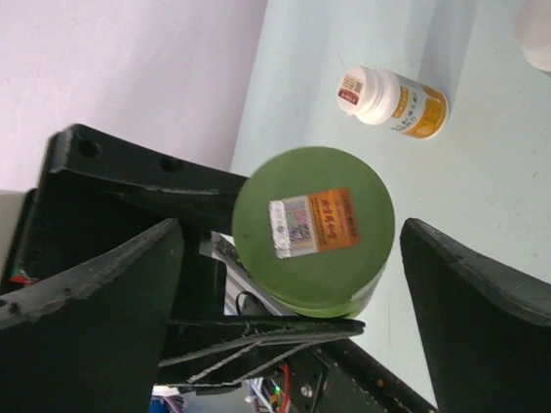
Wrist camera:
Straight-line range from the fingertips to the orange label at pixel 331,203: 0.029 meters.
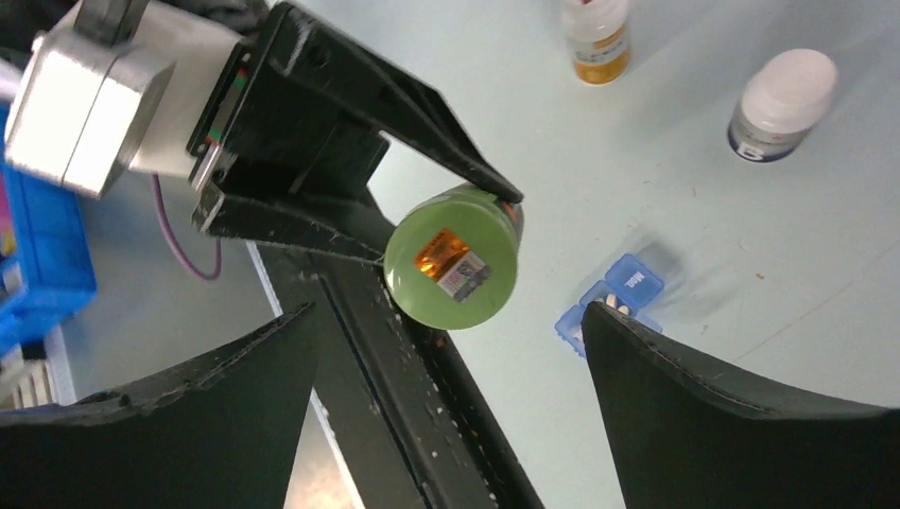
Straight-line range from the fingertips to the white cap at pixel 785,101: 0.269 meters.
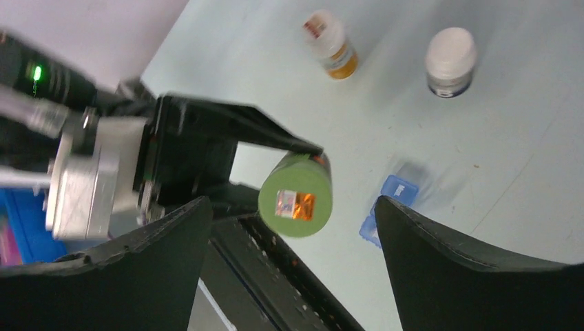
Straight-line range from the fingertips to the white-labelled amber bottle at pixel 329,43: 0.267 meters.
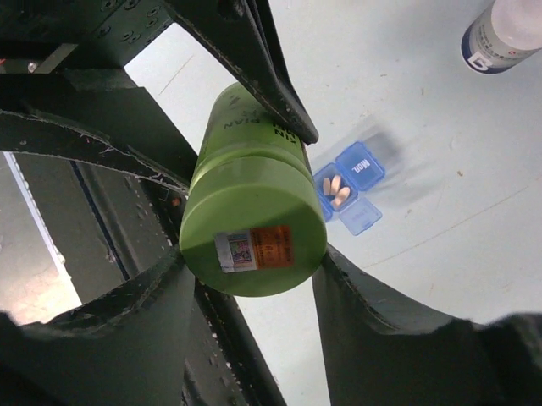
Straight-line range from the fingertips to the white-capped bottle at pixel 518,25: 0.246 meters.
